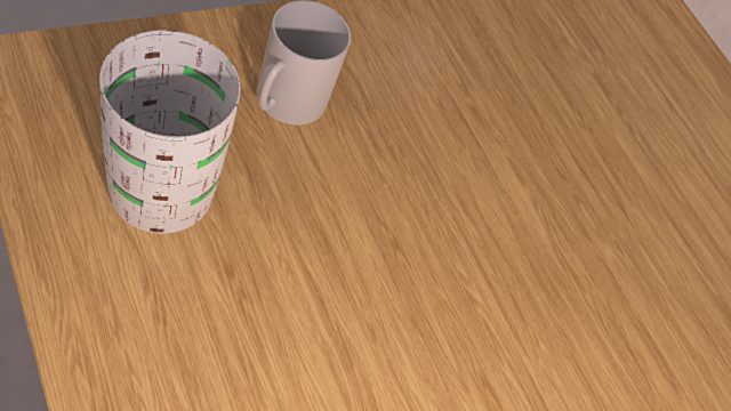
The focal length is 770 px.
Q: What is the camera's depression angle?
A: About 55 deg.
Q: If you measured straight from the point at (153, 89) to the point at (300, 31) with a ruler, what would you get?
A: About 8.9 inches.
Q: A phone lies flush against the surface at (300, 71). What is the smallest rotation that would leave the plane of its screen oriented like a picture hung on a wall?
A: About 0 deg.
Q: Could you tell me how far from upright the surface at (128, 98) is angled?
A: About 2 deg.
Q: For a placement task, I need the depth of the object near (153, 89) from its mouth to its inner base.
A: About 7.5 inches.
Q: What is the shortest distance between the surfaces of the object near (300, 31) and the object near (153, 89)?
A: About 3.3 inches.
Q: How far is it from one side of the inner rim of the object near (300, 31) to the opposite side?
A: About 3.5 inches.
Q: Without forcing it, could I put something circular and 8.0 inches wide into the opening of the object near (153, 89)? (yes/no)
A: No.
